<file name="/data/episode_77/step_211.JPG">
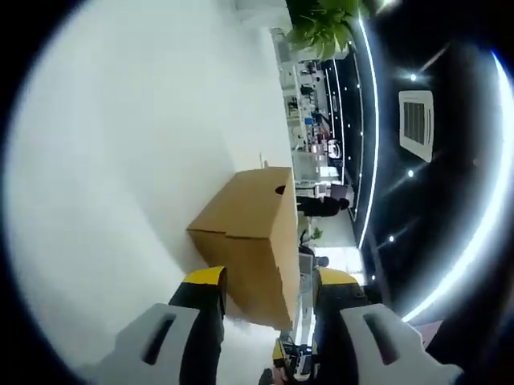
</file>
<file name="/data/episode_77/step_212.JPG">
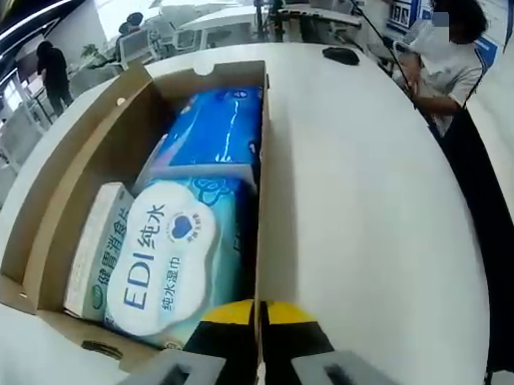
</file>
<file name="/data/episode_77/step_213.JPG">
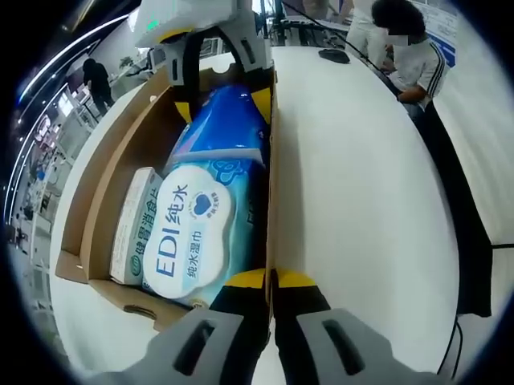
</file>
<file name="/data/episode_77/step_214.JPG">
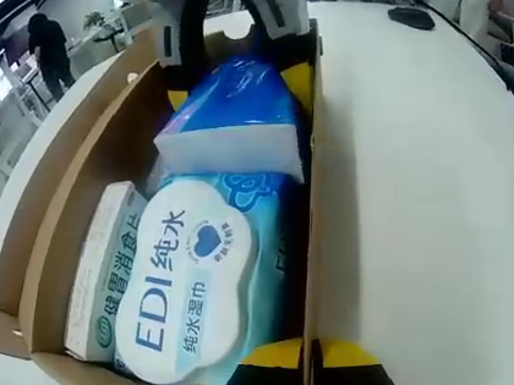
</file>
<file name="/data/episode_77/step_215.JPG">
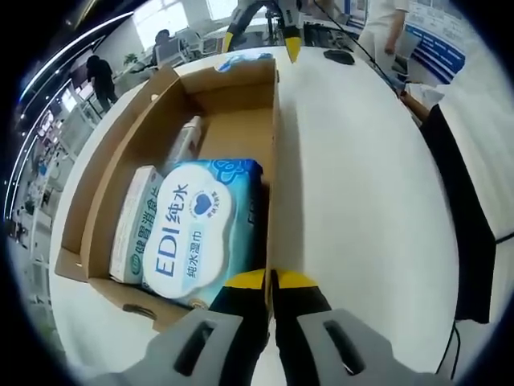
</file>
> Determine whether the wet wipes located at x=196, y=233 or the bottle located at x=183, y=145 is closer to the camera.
The wet wipes.
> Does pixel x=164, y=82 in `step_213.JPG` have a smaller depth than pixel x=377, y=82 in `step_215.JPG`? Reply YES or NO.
YES.
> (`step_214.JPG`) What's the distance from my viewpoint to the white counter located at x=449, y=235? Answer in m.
0.15 meters.
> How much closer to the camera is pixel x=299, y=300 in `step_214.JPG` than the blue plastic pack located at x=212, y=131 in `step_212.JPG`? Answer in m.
0.04 meters.
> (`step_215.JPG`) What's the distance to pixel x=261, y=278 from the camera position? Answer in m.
0.09 meters.
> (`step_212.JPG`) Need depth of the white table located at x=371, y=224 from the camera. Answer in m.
0.18 meters.
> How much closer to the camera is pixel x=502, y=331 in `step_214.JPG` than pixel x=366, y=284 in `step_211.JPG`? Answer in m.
3.92 meters.
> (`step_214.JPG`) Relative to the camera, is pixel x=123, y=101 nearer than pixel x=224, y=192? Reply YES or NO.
NO.
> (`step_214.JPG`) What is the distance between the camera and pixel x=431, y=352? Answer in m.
0.11 meters.
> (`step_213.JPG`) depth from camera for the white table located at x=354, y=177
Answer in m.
0.19 meters.
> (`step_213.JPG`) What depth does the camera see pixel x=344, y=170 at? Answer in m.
0.19 meters.
